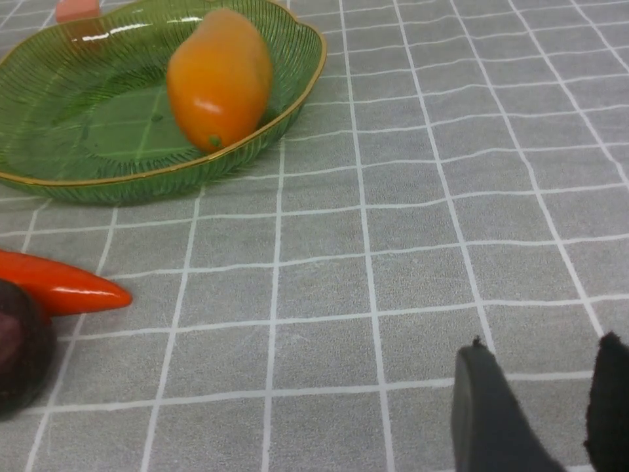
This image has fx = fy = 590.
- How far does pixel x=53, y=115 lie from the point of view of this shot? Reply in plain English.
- Depth: 44.0 cm.
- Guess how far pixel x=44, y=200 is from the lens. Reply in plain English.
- It's roughly 37.1 cm from the lens.
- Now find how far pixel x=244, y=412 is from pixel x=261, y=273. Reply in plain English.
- Estimated: 8.0 cm.
